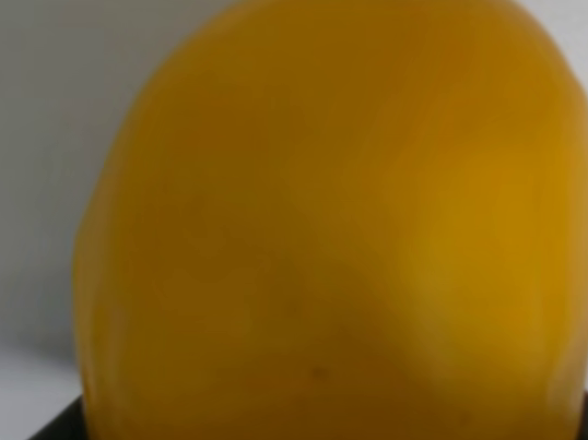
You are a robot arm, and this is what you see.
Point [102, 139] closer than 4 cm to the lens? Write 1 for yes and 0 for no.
0

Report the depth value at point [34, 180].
Point [34, 180] sits about 11.6 cm away.

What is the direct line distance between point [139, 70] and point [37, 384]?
The distance is about 5.1 cm.

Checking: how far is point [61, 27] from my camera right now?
It's roughly 10.4 cm from the lens.

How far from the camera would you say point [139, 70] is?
Maybe 10.6 cm.

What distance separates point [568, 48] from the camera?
About 10.2 cm.

